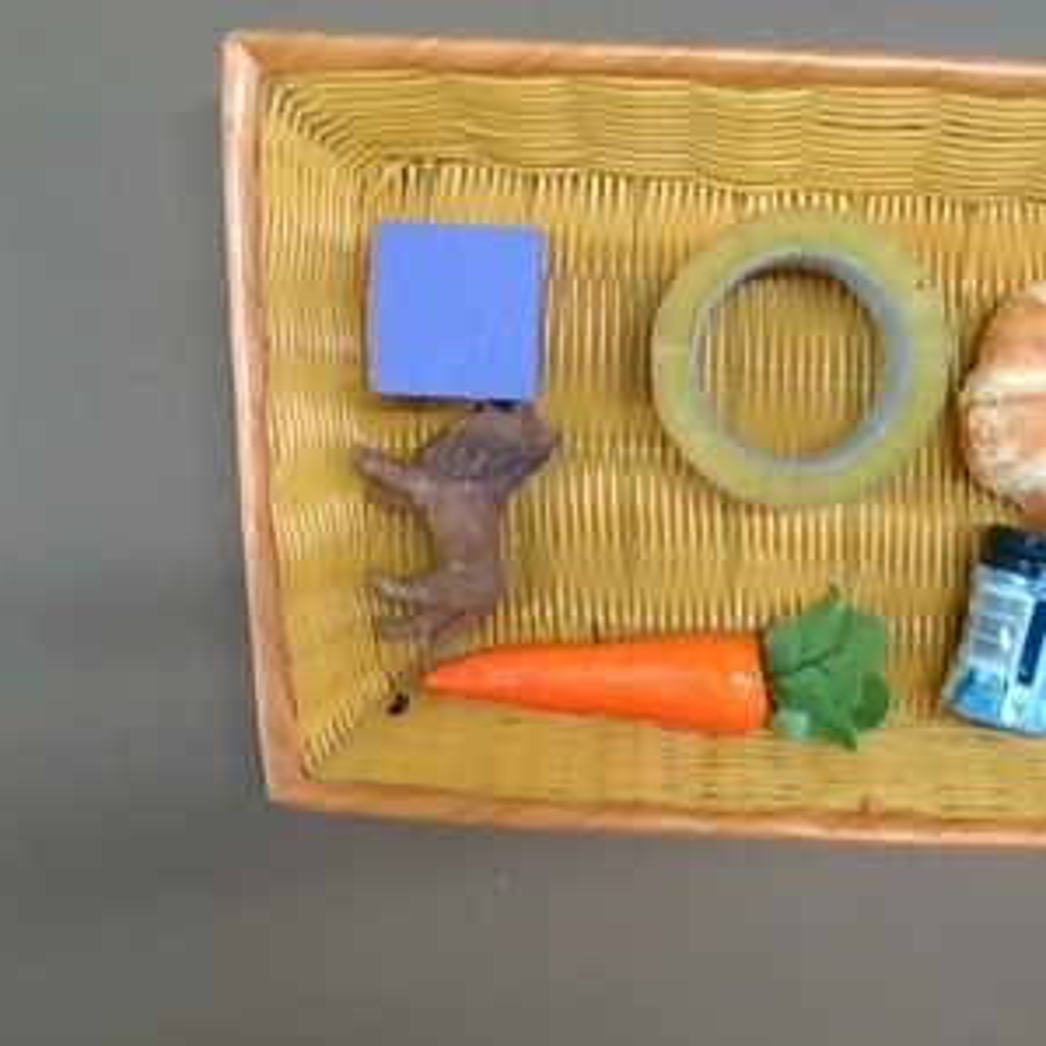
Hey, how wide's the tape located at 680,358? 11.1 centimeters
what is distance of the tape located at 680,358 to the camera 50.6 centimeters
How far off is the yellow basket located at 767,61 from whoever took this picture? 46.6 centimeters
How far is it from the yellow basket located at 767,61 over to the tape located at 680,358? 10.7 centimeters
